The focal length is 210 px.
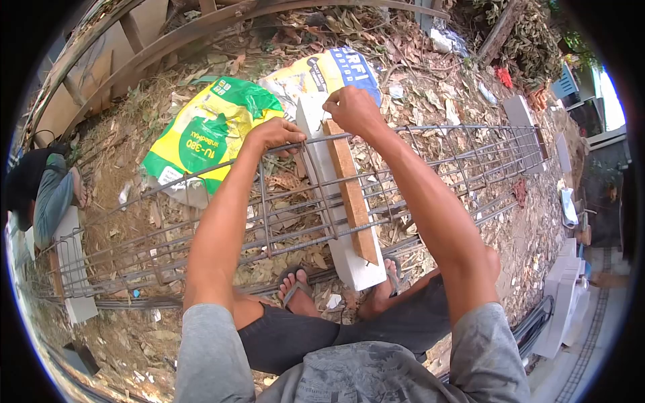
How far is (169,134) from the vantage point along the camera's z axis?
0.558 metres

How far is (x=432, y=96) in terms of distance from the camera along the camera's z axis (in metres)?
0.783

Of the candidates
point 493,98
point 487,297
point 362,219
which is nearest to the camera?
point 487,297

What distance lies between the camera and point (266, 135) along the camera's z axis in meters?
0.365

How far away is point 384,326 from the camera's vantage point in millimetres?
451

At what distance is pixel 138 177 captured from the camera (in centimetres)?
56.7

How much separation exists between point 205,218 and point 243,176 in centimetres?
9.6

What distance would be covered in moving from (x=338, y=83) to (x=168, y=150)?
0.688m

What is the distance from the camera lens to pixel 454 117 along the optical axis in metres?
0.812

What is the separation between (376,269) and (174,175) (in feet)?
2.271

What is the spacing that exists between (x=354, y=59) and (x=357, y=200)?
650 millimetres

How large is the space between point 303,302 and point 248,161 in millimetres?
483

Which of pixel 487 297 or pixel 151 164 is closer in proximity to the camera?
pixel 487 297

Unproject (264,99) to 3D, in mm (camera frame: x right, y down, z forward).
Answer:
(-199, -398, 628)

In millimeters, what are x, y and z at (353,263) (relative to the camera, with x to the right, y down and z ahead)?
(85, 131, 525)

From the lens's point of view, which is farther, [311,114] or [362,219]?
[311,114]

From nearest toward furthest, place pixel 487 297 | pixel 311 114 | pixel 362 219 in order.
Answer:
pixel 487 297 < pixel 362 219 < pixel 311 114

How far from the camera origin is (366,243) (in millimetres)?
465

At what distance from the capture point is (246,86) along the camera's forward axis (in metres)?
0.612

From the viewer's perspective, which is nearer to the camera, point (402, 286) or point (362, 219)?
point (362, 219)

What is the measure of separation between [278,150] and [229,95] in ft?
1.356

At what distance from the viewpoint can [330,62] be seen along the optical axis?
662mm

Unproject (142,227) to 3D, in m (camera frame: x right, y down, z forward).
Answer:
(-0.691, 0.054, 0.575)
